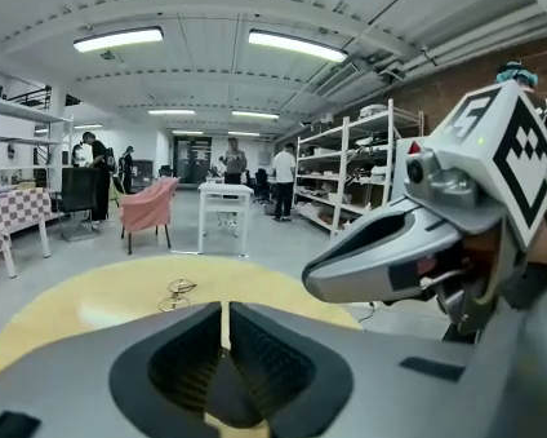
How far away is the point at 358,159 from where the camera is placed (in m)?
3.19

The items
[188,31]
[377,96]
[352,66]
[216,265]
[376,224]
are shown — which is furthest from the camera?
[377,96]

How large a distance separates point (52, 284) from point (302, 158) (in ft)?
15.68

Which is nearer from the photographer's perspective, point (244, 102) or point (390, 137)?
point (390, 137)

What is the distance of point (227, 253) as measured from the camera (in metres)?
2.37

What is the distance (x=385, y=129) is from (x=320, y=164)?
2.06m

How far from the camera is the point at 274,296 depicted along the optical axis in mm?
406

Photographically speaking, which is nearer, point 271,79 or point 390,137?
point 390,137

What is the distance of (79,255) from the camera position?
148.0 centimetres

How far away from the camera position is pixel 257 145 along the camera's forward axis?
17.728 ft

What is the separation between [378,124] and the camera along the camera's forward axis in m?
2.63

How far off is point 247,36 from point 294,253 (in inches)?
121.76

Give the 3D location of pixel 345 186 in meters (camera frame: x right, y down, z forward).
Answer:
(1.224, -0.534, 3.321)

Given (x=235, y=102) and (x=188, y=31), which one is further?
(x=235, y=102)

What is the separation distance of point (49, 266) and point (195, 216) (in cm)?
285.8

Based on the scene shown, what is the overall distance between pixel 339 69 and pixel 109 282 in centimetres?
337.5

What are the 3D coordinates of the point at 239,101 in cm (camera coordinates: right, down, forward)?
(-79.3, -310.2, 459.7)

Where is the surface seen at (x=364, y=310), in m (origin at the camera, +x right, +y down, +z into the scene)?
(0.807, 0.785, 1.618)

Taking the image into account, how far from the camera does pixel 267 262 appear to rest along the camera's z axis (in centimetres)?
230.1

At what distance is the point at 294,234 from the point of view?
3599 mm

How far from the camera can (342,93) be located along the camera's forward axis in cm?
335.4

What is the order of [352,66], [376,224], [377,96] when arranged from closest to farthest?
1. [376,224]
2. [352,66]
3. [377,96]

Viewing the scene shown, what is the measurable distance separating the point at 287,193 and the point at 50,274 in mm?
4134
